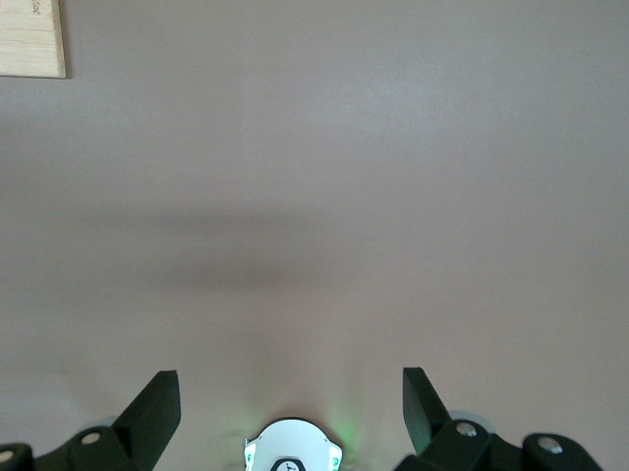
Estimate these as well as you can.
Give me the range from the camera to the surface at 236,335. Use mm. Answer: About 700 mm
Please tell me the depth of the surface at 599,107 as seen from the camera. Use mm. Answer: About 583 mm
How far away from the viewer does the surface at 351,171 sit? Use mm. Answer: About 621 mm
Determine the distance from the surface at 506,280 to the surface at 587,78. Use mm. Answer: About 338 mm
Need depth of the surface at 506,280 from the camera. Use mm. Answer: About 654 mm
